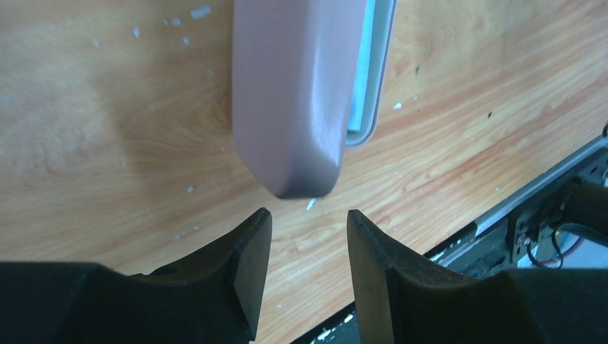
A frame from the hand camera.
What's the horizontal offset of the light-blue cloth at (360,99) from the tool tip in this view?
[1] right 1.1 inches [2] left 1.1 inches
1
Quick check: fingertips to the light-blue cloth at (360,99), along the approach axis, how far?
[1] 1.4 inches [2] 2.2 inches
2
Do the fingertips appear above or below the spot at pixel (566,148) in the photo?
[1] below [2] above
1
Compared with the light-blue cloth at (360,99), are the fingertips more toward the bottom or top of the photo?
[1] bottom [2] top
1
